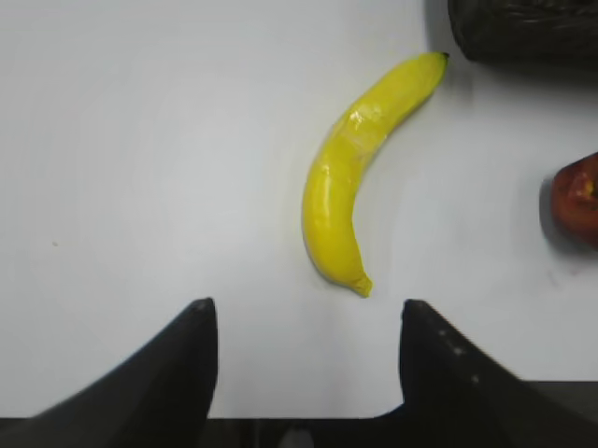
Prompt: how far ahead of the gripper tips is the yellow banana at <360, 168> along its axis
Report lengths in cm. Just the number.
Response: 18.3

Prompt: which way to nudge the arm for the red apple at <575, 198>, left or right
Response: right

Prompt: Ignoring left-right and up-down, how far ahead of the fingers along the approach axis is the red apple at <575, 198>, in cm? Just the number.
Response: 18.4

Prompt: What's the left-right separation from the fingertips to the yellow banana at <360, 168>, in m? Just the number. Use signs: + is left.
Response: -0.034

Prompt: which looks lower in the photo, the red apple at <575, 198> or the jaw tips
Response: the jaw tips

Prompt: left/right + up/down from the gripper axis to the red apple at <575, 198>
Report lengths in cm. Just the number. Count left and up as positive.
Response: (-17.4, -2.5)

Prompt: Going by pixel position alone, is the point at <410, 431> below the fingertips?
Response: yes

